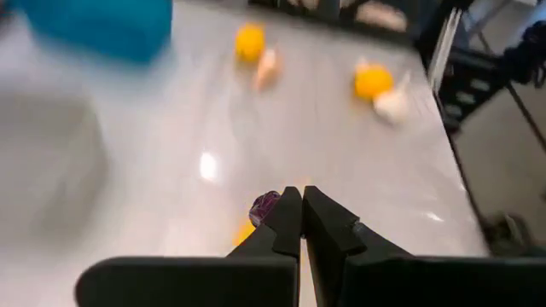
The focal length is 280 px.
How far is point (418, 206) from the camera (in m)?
0.384
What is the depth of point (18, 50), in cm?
39.0
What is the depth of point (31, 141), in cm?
31.7
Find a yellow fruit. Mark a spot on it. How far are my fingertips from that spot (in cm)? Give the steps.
Where the fingertips would meet: at (300, 204), depth: about 11.0 cm
Yellow fruit: at (374, 82), depth: about 45.8 cm
Forward = object depth - fingertip depth = 45.8 - 11.0 = 34.8 cm
Right of the fingertips: about 15.4 cm
Down from the fingertips: about -14.2 cm
Distance = sqrt(forward^2 + right^2 + down^2) = sqrt(34.8^2 + 15.4^2 + (-14.2)^2) = 40.6 cm
